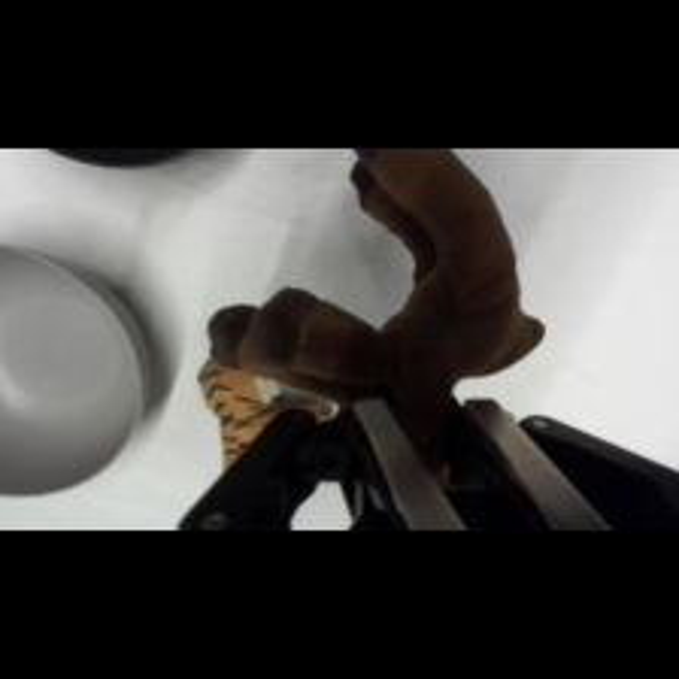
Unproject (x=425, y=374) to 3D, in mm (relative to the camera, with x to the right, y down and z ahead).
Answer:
(27, 10, 118)

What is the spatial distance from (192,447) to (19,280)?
7.07 inches

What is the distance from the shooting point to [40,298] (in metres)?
0.28

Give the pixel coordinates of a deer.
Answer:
[410,325]

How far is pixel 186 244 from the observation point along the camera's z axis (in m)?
0.28

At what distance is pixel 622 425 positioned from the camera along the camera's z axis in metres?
0.35

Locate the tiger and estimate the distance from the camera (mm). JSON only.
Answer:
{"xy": [234, 410], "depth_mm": 254}

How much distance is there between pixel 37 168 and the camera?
0.26m

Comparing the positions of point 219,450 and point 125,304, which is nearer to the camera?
point 125,304

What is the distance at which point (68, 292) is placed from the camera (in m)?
0.28

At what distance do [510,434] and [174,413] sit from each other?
11.29 inches

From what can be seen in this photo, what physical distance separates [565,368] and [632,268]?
10.1 centimetres

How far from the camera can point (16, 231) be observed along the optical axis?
0.872 feet

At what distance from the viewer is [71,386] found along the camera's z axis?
29.4 cm

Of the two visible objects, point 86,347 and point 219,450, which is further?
point 219,450

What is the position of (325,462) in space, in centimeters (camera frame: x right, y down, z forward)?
(-0.5, 3.6, 11.1)

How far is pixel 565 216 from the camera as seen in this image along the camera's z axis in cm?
29.9

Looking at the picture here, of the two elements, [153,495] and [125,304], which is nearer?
[125,304]

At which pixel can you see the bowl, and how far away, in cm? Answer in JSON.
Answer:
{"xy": [62, 386], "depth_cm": 29.3}

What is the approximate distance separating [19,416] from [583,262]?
1.566 ft
